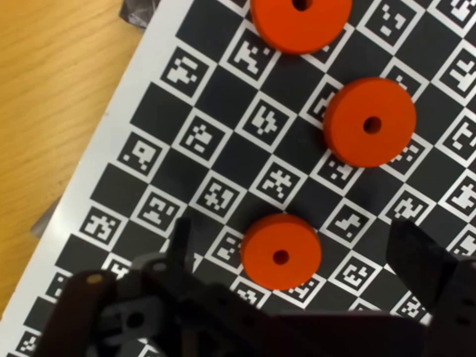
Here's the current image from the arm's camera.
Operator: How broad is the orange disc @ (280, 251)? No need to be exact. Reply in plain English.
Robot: For the orange disc @ (280, 251), the width is 36 millimetres.
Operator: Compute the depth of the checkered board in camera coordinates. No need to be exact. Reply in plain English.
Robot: In camera coordinates, the checkered board has a depth of 159 millimetres.
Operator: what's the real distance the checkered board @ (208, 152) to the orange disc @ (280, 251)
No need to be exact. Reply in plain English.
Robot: The actual distance between the checkered board @ (208, 152) and the orange disc @ (280, 251) is close to 58 millimetres.
